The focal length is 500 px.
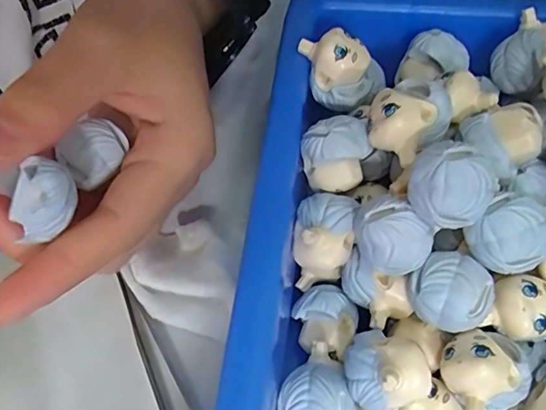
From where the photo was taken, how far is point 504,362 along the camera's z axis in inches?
5.70

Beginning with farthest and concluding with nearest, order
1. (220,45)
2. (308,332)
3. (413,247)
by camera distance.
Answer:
(220,45) → (308,332) → (413,247)

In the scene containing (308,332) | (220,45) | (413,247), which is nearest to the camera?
(413,247)

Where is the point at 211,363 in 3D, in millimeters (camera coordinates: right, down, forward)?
(-23, 60, 191)

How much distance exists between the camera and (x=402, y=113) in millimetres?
151

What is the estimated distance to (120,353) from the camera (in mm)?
192

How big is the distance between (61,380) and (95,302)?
1.22 inches

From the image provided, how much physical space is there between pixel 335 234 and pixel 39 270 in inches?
3.44

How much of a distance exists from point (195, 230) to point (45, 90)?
8.8 centimetres

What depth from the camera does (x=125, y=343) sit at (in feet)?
0.64

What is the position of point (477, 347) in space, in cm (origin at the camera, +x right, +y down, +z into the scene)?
(5.9, 4.1, 14.6)

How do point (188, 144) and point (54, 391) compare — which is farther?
point (54, 391)

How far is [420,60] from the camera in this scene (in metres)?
0.19

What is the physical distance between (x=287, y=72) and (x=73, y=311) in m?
0.13

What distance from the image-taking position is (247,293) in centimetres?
14.4

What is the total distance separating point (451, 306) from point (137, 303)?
0.12m

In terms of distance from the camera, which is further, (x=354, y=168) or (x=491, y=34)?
(x=491, y=34)

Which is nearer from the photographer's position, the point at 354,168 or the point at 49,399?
the point at 354,168

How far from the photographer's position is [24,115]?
0.14m

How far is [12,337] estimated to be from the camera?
20.1 cm

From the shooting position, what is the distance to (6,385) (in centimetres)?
19.2

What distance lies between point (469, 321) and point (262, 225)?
0.219 feet

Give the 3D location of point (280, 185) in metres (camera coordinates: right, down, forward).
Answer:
(0.002, -0.006, 0.161)
